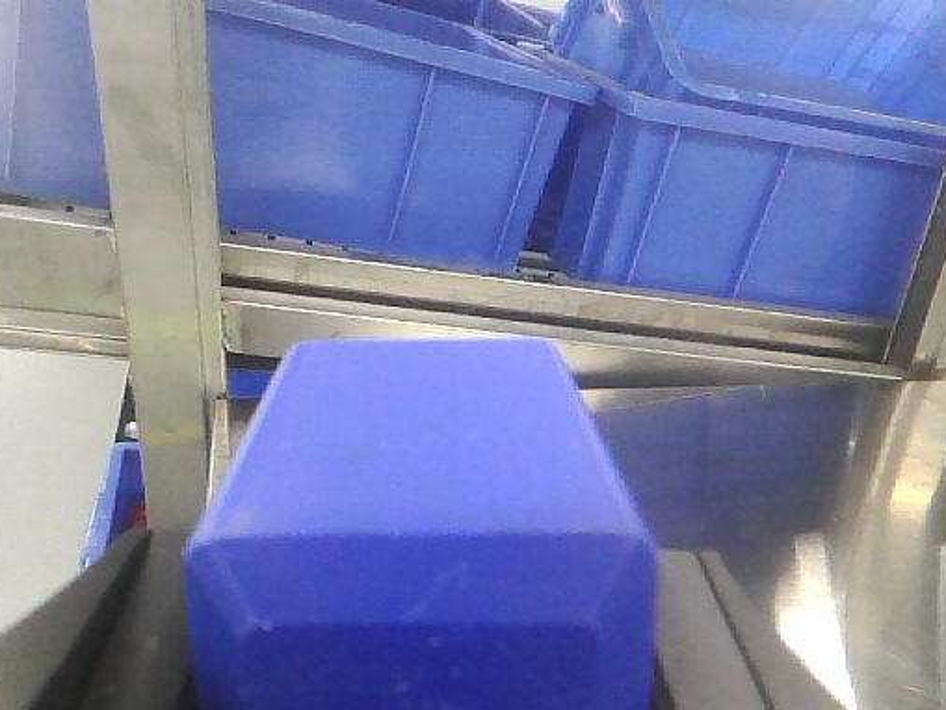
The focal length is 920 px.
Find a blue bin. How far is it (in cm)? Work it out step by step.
Pixel: (697, 199)
Edge pixels: (735, 298), (763, 118)
Size in the image = √((763 - 735)² + (298 - 118)²) = 182 px
Actual size ≈ 14.6 cm
Depth = focal length · actual size / size in the image = 920 · 14.6 / 182 = 73.8 cm
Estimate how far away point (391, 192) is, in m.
0.73
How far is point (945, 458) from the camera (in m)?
0.64
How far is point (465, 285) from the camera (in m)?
0.70
